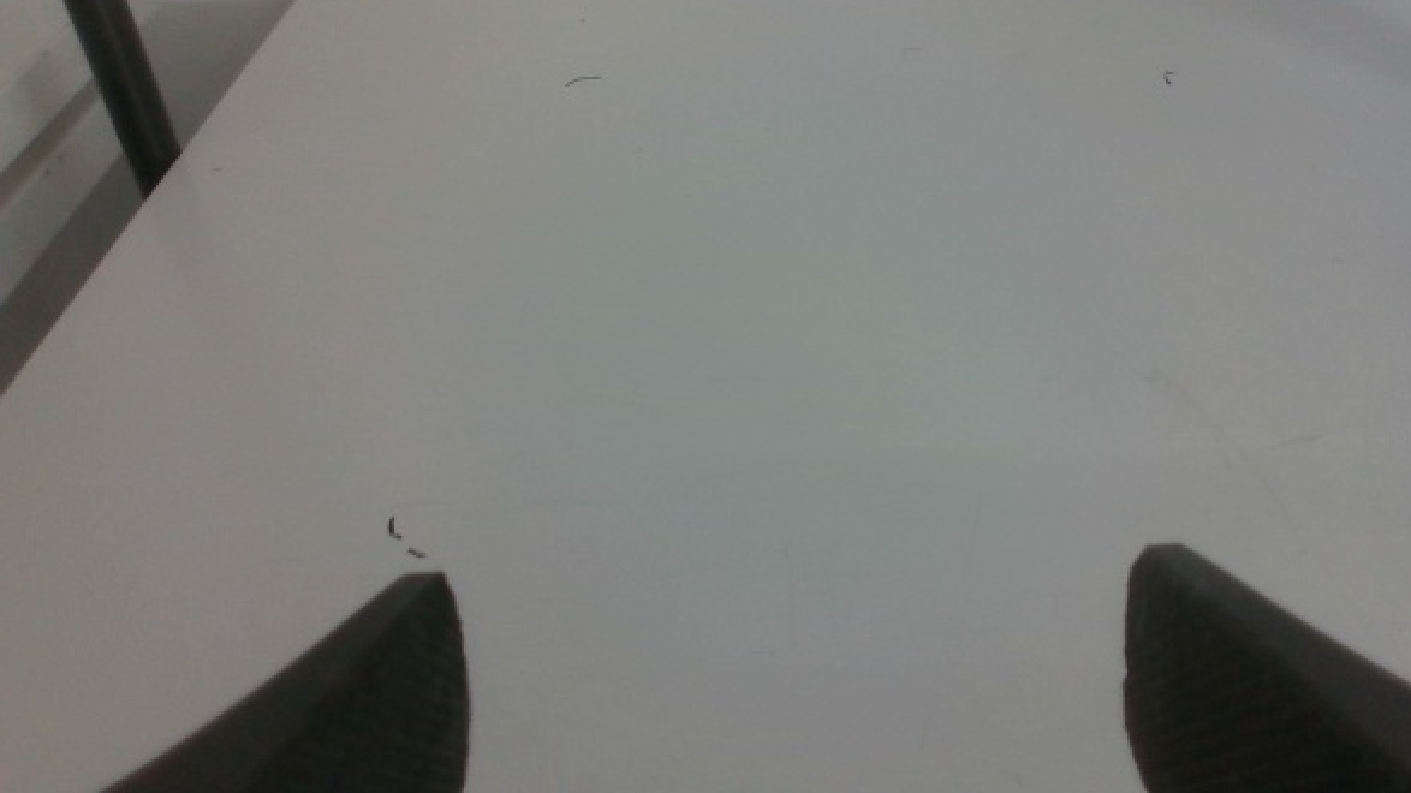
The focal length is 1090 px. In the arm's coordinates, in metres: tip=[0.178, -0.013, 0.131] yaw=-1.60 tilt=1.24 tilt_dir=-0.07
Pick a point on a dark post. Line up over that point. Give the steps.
Dark post: at (104, 49)
Where the gripper would land: below the picture
Error right in the picture ≈ -0.222 m
Error up in the picture ≈ 0.287 m
Picture right, in the arm's axes = (cos(yaw), sin(yaw)) = (cos(-1.60), sin(-1.60)) = (-0.029, -1.000)
Picture up, in the arm's axes = (-sin(yaw), cos(yaw)) = (1.000, -0.029)
Move = error right × picture right + error up × picture up = -0.222 × (-0.029, -1.000) + 0.287 × (1.000, -0.029) = (0.293, 0.214) m
Target = tip + move = (0.178, -0.013) + (0.293, 0.214) = (0.471, 0.201) m
Distance to move = √(0.293² + 0.214²) = 0.363 m
Lined up already (within 0.02 m)? 0.363 ≥ 0.02, so no
